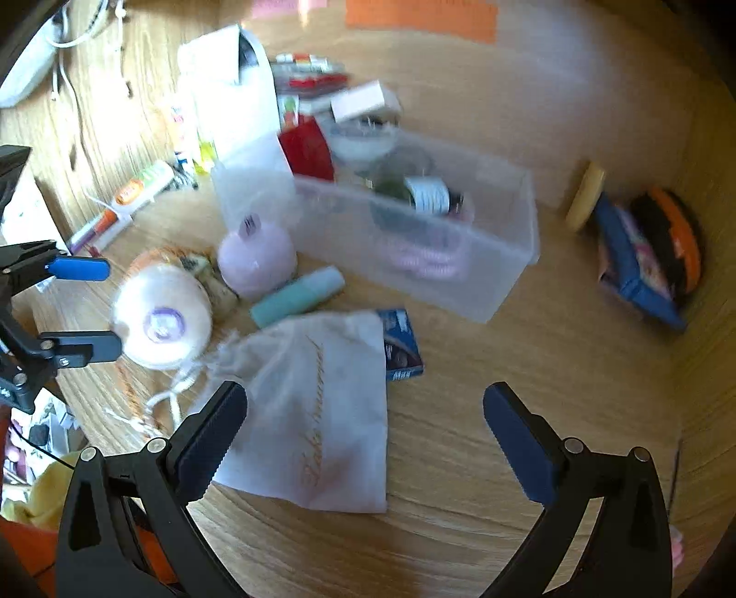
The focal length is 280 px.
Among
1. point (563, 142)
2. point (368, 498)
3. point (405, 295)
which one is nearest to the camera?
point (368, 498)

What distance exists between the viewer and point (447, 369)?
17.6 cm

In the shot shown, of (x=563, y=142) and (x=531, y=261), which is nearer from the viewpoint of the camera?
(x=531, y=261)

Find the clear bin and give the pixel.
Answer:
(502, 258)

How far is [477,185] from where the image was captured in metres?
0.262

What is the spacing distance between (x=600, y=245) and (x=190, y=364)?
44.7 centimetres

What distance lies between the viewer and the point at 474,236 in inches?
5.81

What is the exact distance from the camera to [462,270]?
0.171 metres

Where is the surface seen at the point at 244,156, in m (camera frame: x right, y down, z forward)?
(-0.110, -0.138, 0.221)

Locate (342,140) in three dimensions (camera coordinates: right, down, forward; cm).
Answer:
(-2.5, -20.0, 30.1)

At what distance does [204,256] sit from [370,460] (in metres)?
0.213

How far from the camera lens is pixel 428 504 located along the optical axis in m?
0.121

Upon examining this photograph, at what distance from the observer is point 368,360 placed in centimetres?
14.9

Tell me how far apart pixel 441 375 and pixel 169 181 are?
1.457ft

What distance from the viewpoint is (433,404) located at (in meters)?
0.160

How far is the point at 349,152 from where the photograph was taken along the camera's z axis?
312 mm

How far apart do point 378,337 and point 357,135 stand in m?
0.250

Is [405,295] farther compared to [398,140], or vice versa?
[398,140]
